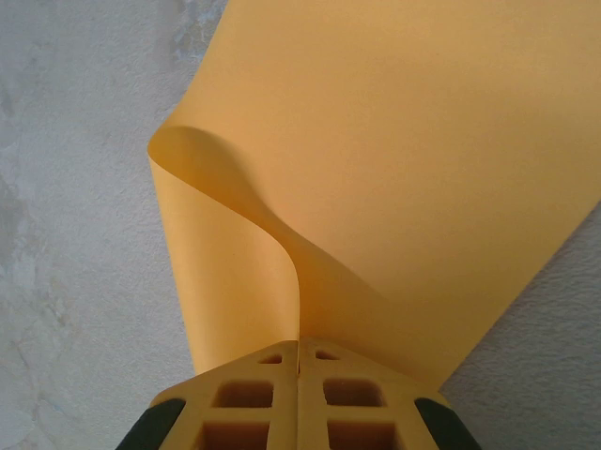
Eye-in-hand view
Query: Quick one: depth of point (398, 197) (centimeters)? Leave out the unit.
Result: 7.8
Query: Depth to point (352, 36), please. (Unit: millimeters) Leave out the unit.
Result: 81
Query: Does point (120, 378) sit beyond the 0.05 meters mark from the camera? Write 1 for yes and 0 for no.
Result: 1
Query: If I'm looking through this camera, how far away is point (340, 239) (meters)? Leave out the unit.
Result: 0.086
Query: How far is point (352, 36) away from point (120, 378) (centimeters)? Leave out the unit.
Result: 13.7
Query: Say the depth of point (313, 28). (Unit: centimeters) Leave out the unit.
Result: 8.6
